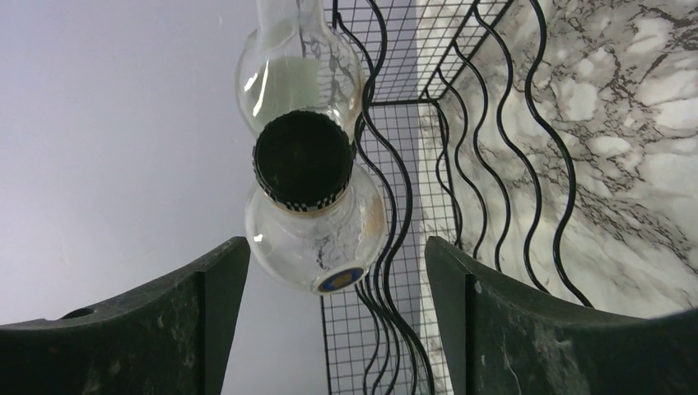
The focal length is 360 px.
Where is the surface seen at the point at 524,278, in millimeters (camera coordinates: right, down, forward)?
(128, 58, 261)

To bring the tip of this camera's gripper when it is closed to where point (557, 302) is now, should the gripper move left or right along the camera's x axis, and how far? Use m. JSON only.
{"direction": "right", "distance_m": 0.053}

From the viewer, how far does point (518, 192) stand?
263mm

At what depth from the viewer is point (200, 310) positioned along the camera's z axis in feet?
0.326

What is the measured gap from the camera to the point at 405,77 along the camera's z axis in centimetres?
50.5

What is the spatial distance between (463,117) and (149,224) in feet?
1.471

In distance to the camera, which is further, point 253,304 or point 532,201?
point 253,304

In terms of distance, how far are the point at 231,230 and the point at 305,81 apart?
37.4cm

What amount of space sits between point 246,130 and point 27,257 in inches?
14.22

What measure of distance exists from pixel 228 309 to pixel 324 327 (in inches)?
18.27

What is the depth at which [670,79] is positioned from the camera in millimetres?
150

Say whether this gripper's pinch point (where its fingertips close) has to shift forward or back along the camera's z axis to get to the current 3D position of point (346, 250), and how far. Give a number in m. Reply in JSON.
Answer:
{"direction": "forward", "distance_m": 0.043}

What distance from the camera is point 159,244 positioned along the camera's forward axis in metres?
0.520

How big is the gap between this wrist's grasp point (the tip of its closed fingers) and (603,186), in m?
0.146

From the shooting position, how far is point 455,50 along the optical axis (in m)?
0.343

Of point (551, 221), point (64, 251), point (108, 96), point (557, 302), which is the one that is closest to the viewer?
point (557, 302)

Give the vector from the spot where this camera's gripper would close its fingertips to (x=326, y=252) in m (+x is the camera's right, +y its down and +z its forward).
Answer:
(-0.008, 0.009, 0.039)

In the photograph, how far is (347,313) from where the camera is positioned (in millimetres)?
573

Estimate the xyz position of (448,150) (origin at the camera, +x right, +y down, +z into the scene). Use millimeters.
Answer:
(104, -53, 381)

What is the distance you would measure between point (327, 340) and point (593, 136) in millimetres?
498

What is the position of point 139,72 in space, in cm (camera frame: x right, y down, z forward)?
(-28.2, -17.0, 47.2)

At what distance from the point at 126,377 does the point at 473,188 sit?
297mm

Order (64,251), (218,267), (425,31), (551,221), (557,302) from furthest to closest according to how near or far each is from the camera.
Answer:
(64,251), (425,31), (551,221), (218,267), (557,302)

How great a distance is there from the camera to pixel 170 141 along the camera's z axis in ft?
1.620

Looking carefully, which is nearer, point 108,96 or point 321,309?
point 108,96

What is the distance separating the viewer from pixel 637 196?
6.63 inches

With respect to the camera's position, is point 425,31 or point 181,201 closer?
point 425,31
